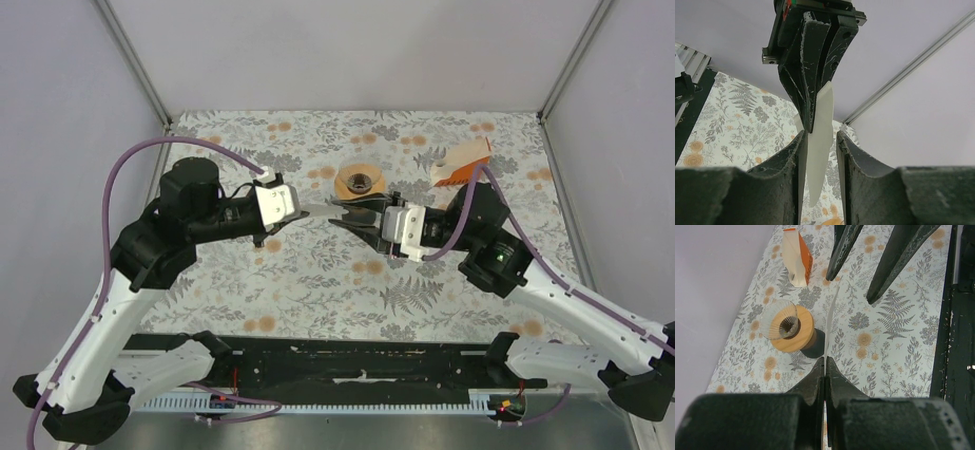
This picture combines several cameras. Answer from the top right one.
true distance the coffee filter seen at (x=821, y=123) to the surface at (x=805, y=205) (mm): 448
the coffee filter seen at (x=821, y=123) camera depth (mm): 198
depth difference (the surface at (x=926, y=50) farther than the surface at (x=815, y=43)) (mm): 630
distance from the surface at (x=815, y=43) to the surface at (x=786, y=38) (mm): 32
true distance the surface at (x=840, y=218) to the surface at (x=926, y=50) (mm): 751
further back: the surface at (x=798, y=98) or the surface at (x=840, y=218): surface at (x=840, y=218)
